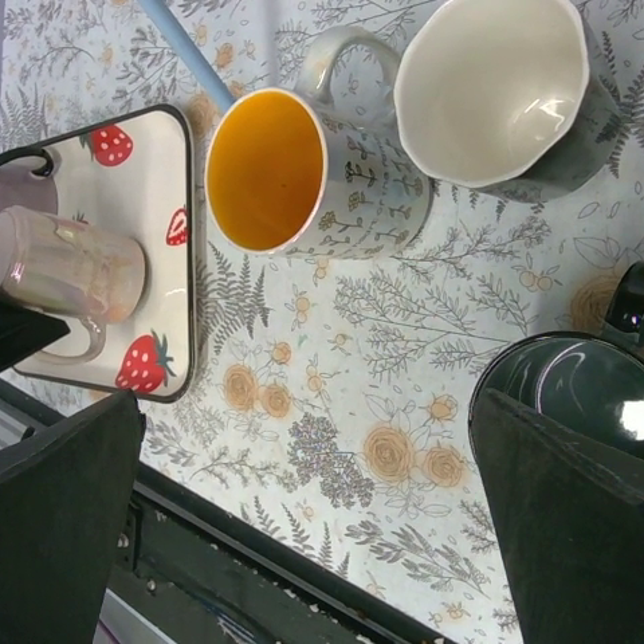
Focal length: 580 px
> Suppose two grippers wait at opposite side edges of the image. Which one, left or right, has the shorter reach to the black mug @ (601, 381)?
Right
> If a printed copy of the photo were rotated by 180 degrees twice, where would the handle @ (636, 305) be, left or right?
Right
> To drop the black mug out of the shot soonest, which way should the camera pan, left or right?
Left
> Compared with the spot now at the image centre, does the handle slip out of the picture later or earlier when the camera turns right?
Later
